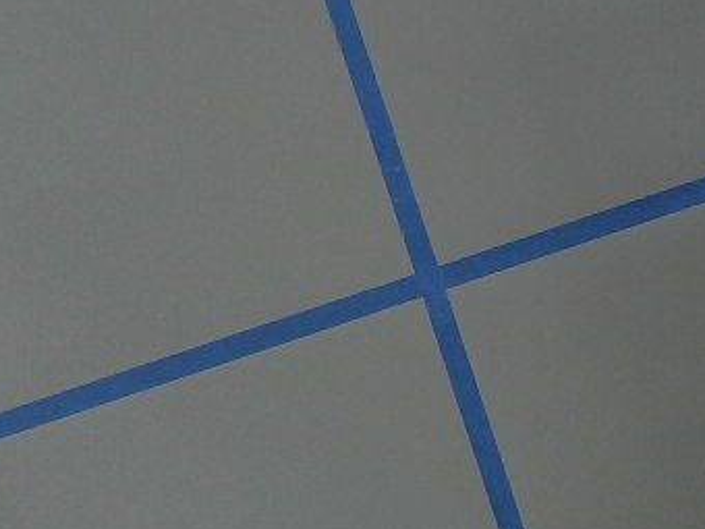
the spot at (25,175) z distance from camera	41.8 centimeters
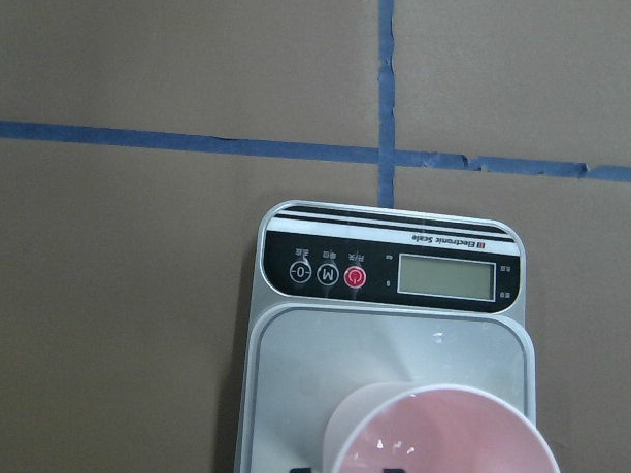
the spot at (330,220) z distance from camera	26.0 centimeters
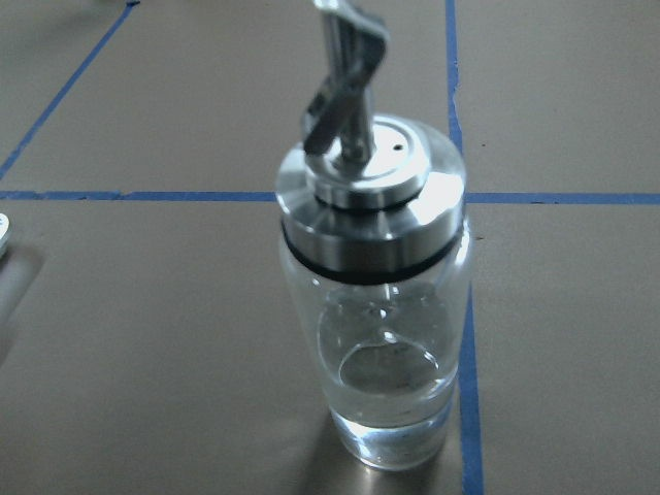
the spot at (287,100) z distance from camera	44.4 centimeters
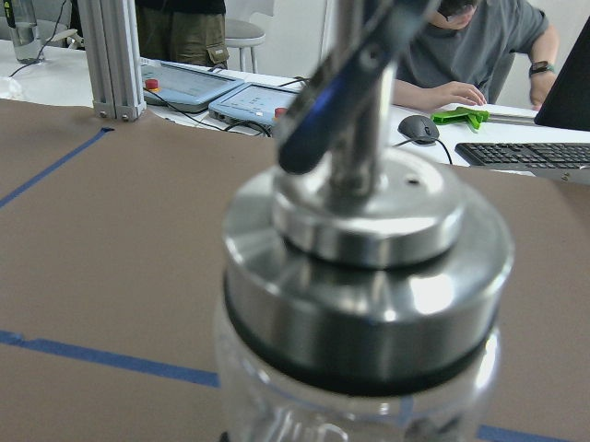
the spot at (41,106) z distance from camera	64.0 centimeters
